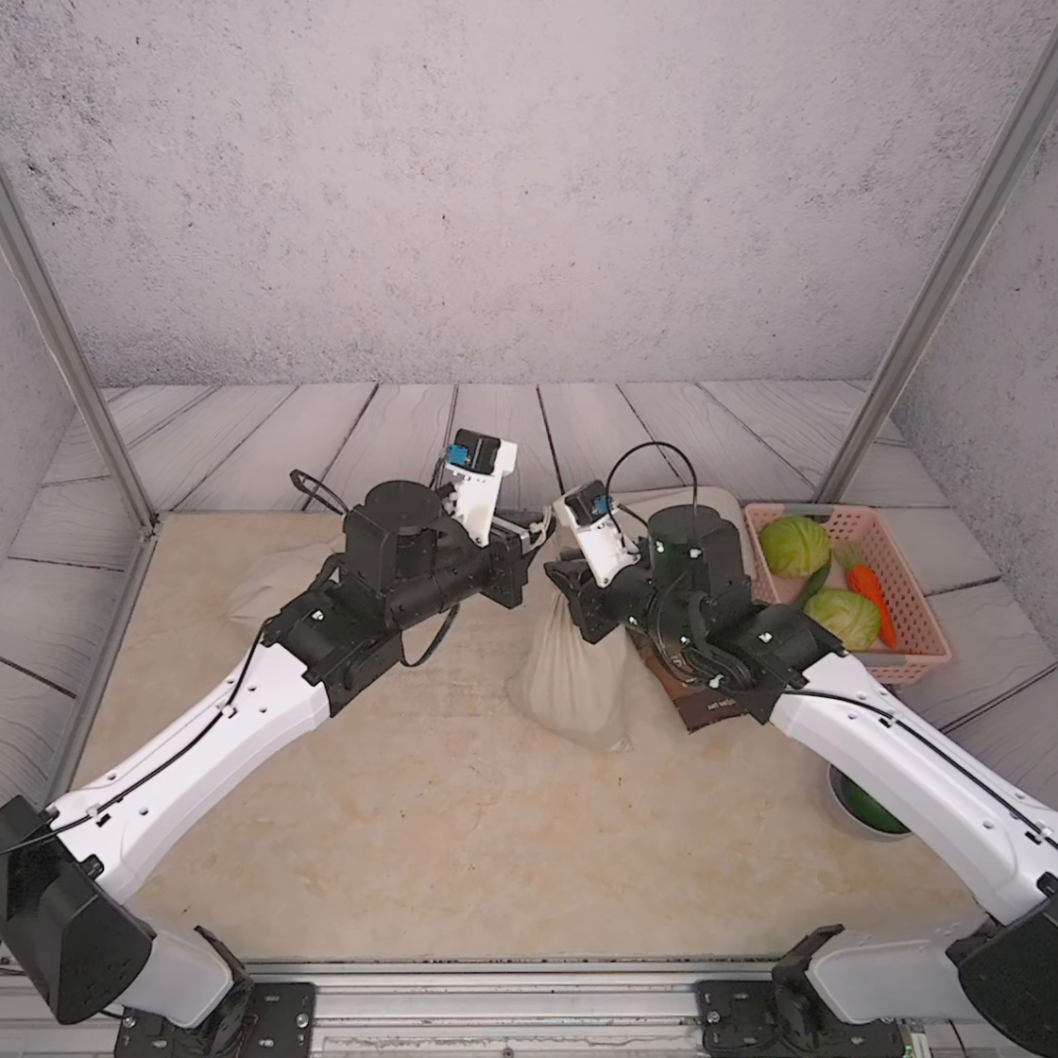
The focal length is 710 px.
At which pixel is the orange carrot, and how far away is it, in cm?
(862, 579), 110.4 cm
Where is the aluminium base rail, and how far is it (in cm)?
(356, 1024), 75.7 cm
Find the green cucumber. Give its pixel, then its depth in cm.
(815, 581), 111.7 cm
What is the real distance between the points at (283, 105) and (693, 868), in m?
1.01
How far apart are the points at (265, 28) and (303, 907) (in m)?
0.97
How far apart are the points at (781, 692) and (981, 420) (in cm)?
65.1
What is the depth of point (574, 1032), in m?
0.74
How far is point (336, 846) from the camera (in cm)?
87.4
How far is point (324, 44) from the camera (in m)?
0.76
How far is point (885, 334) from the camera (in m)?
1.02
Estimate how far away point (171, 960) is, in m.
0.54
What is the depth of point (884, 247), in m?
0.93
